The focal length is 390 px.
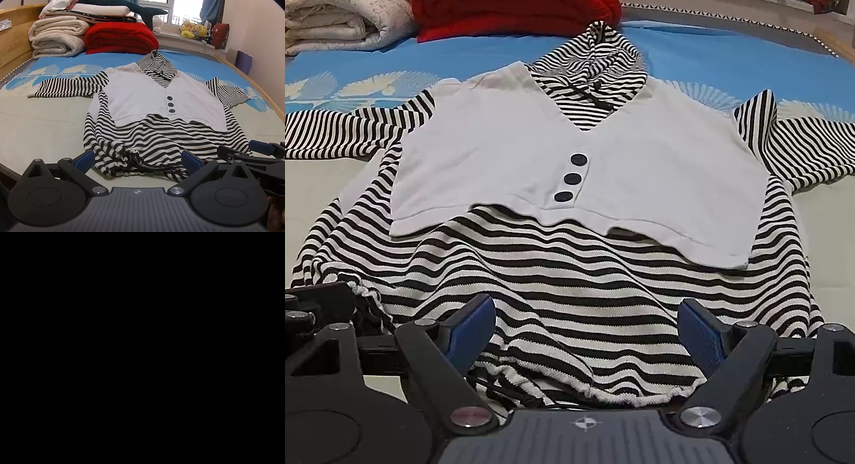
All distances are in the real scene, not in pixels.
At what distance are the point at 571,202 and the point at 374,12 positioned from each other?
0.93 meters

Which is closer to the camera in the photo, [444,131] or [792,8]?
[444,131]

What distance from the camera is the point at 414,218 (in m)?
0.39

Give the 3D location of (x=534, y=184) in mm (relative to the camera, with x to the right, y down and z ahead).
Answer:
(-41, -53, 440)

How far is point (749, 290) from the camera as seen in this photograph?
32.7 cm

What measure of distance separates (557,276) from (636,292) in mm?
68

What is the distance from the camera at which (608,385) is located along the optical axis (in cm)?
25.2

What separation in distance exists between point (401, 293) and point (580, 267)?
15.6 cm

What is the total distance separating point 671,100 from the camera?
0.62m

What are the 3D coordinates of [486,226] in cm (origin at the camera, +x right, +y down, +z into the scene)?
(-8.2, -0.5, 37.6)

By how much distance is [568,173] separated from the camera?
460 millimetres

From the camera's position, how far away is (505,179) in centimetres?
44.5

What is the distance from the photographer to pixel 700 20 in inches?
45.48

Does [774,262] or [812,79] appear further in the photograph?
[812,79]

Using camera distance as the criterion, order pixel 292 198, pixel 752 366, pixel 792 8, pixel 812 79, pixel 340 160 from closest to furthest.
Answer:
pixel 752 366, pixel 292 198, pixel 340 160, pixel 812 79, pixel 792 8

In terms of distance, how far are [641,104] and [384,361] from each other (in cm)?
60.2

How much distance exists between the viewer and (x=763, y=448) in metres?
0.05

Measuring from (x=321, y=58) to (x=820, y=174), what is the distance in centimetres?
126.2

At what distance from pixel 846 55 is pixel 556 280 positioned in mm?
1290

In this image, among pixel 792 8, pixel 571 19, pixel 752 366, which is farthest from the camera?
pixel 792 8

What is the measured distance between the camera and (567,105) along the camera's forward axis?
1.979 feet

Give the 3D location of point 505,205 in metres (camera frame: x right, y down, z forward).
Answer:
(-0.064, -0.026, 0.387)

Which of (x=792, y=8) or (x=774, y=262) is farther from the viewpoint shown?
(x=792, y=8)
